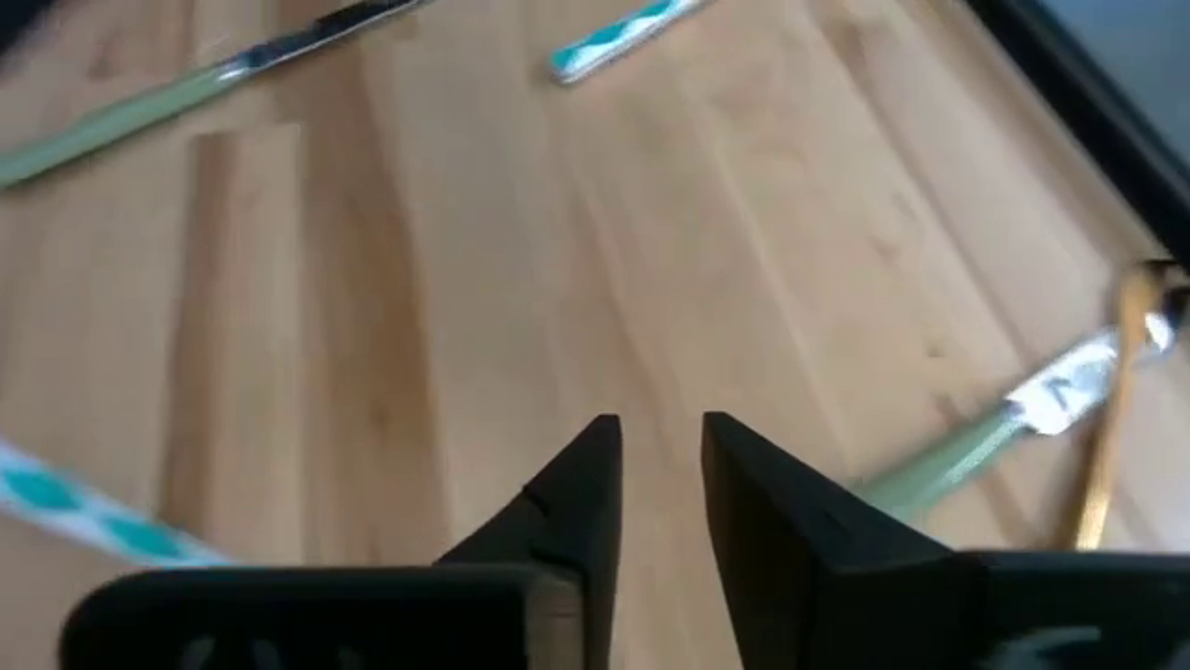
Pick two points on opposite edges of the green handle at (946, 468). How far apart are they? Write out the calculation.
Actual size ≈ 1.5 cm
Endpoints: (934, 446), (957, 486)
Size in the image = √((957 − 934)² + (486 − 446)²) = 46 px
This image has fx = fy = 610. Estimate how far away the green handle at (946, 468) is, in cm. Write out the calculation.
Distance from the camera = focal length × actual size / size in the image = 610 × 1.5 / 46 = 19.9 cm
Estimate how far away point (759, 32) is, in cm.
32.0
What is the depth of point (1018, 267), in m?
0.259
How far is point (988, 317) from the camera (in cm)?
24.5
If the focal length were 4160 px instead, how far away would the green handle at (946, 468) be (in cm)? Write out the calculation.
Distance from the camera = focal length × actual size / size in the image = 4160 × 1.5 / 46 = 135.7 cm
